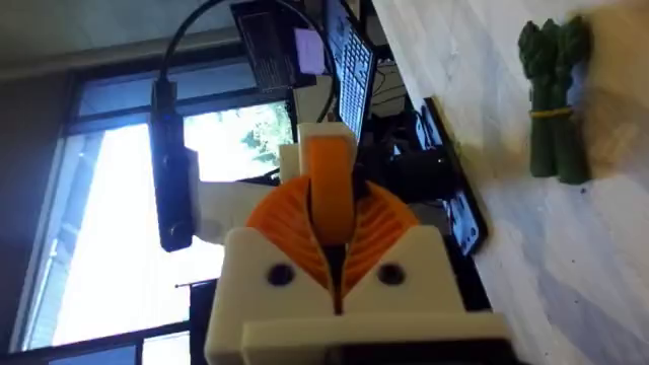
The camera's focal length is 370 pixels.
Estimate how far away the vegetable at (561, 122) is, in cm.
22.6
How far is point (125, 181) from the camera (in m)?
2.77
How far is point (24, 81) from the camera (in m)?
2.77
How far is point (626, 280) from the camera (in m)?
0.21
